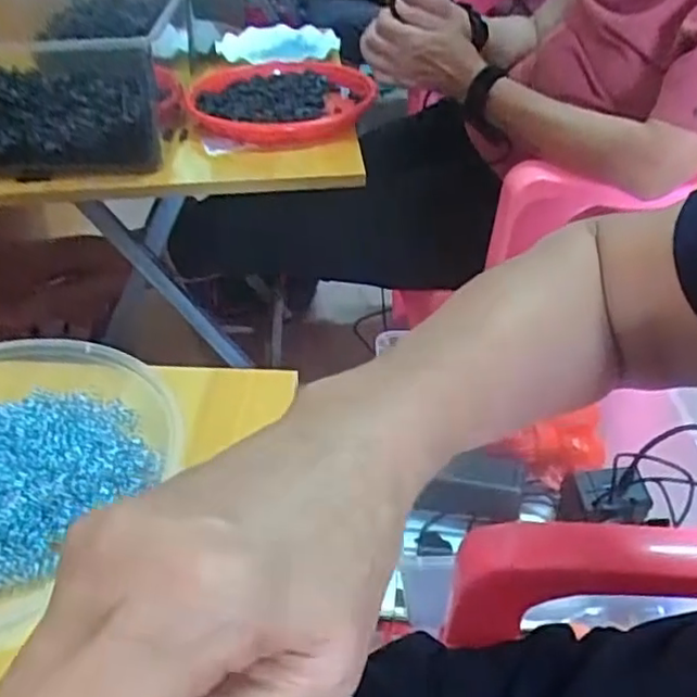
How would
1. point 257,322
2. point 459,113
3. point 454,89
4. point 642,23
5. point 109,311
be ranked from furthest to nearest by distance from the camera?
point 257,322 → point 109,311 → point 459,113 → point 454,89 → point 642,23

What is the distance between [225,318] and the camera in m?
1.348

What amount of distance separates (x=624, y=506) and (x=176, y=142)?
0.632 meters

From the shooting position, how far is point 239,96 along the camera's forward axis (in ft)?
2.974

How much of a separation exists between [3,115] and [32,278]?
338 mm

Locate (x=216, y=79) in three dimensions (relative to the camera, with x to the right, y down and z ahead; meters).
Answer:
(-0.193, -0.392, 1.025)

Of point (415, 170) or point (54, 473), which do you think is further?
point (415, 170)

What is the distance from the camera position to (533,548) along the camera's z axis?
0.405m

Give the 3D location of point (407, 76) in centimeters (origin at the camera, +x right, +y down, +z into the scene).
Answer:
(6.6, -30.5, 78.7)

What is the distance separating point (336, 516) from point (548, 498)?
628 millimetres

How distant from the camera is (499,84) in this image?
0.728 meters

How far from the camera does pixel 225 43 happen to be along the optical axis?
108.1cm

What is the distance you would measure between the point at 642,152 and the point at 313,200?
0.349 meters

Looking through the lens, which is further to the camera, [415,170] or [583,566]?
[415,170]

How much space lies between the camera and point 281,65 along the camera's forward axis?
3.355 feet

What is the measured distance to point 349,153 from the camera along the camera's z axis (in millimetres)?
828

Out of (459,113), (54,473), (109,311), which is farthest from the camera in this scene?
(109,311)

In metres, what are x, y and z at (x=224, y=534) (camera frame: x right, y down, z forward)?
(-0.028, 0.042, 0.157)

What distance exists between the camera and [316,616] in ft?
0.520

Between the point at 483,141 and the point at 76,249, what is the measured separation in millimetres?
700

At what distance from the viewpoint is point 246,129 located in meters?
0.813

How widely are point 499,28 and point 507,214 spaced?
0.277 m

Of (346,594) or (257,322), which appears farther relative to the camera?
(257,322)
